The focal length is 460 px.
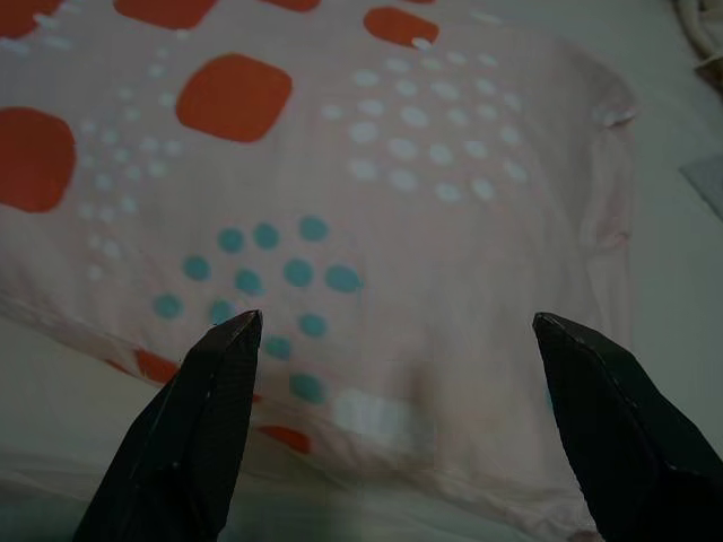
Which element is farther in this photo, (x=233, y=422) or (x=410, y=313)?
(x=410, y=313)

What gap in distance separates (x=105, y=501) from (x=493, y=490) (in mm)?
204

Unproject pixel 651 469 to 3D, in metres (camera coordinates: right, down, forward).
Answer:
(0.042, 0.030, 0.067)

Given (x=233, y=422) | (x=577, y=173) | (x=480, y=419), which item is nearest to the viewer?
(x=233, y=422)

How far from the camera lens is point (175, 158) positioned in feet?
0.803

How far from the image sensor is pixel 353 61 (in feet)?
0.907

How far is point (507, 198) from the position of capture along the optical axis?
0.853ft

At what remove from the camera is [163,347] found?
236mm

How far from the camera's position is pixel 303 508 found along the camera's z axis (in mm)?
280

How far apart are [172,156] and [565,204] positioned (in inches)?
9.13

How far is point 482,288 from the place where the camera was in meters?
0.239

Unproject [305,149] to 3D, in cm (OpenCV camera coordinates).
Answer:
(-3.1, -6.3, 24.9)

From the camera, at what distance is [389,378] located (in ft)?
0.742

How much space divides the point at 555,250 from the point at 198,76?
9.01 inches

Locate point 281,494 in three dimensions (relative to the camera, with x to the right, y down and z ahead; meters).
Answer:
(-0.049, 0.138, 0.278)

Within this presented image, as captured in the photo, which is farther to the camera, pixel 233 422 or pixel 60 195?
pixel 60 195

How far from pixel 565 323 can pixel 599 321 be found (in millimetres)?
220

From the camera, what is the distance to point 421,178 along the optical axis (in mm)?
252

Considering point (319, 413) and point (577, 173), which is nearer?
point (319, 413)

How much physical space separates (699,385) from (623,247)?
12.1 cm

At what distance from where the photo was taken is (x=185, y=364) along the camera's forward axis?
0.279 ft

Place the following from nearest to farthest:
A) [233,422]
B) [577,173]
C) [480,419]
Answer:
[233,422] → [480,419] → [577,173]

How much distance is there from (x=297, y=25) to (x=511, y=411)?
0.257m
